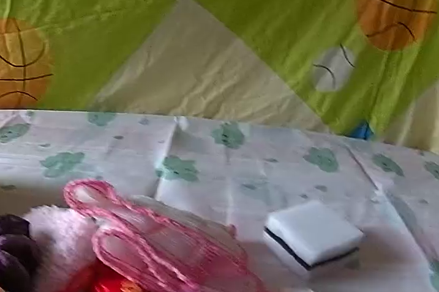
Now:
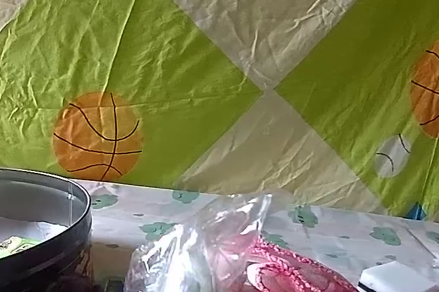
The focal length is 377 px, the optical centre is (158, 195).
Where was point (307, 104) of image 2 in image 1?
[230, 11]
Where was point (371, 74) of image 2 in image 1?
out of view
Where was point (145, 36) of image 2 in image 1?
out of view
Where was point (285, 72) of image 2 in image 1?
out of view
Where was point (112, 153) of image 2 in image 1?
[23, 79]
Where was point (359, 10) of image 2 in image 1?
out of view
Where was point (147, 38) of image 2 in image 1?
out of view
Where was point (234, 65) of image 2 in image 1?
out of view
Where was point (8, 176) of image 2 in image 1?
out of view
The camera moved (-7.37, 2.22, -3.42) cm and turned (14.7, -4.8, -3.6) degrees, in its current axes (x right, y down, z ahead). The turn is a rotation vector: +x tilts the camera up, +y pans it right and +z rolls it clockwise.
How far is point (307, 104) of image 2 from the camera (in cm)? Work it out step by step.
Same point in image 1: (230, 11)
Lens distortion: too large to triangulate
Estimated depth ≈ 50.4 cm
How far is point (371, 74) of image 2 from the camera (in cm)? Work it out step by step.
Same point in image 1: out of view, so can't triangulate
Estimated depth ≈ 46.8 cm
